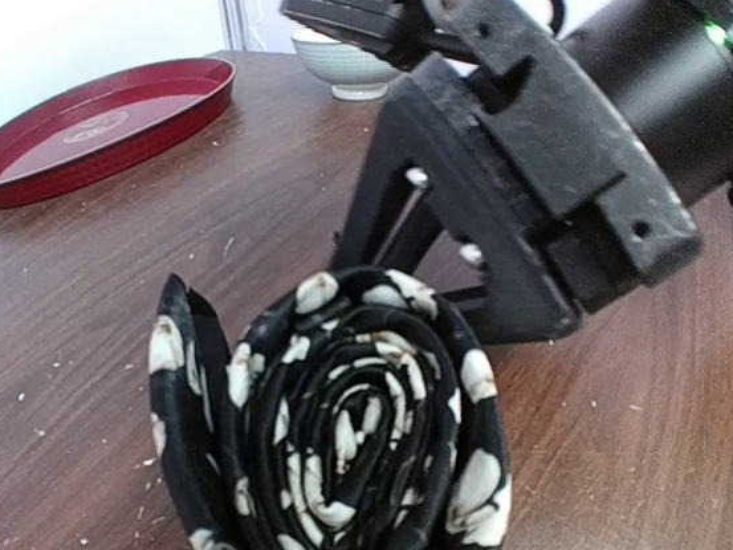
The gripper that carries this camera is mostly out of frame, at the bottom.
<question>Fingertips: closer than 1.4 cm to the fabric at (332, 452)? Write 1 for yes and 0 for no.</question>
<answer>0</answer>
